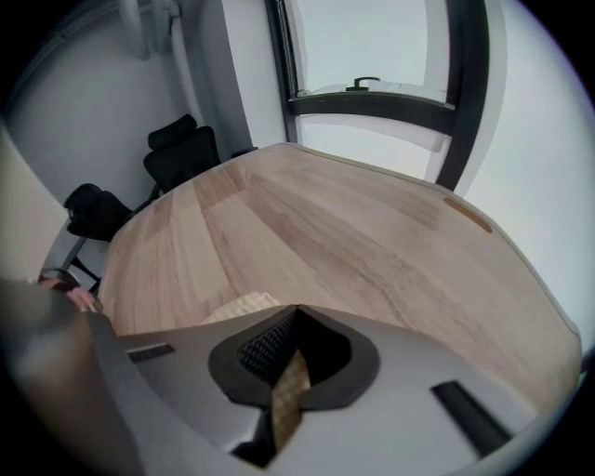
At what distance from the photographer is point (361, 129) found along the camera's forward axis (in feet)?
1.748

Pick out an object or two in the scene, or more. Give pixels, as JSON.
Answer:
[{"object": "pants", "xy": [240, 307]}]

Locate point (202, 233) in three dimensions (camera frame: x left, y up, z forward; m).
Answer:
(0.155, 0.003, 0.205)

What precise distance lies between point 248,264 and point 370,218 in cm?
17.0

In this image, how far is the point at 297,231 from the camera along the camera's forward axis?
18.0cm

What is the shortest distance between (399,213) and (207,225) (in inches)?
12.13

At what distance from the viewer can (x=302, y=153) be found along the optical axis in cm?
40.0

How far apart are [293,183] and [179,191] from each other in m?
0.396

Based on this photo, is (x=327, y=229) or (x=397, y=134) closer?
(x=327, y=229)

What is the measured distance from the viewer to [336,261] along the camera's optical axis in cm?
14.4

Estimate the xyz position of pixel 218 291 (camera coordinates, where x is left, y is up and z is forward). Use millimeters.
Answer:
(86, -61, 135)

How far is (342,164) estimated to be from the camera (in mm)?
313

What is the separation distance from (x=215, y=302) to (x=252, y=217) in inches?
5.24

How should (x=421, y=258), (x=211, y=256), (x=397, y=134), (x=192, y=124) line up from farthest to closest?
1. (x=192, y=124)
2. (x=397, y=134)
3. (x=211, y=256)
4. (x=421, y=258)

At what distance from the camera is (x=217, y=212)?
0.788 feet

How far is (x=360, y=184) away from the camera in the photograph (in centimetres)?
24.2

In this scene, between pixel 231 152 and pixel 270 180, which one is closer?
pixel 270 180

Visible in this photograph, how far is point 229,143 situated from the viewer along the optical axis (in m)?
1.057
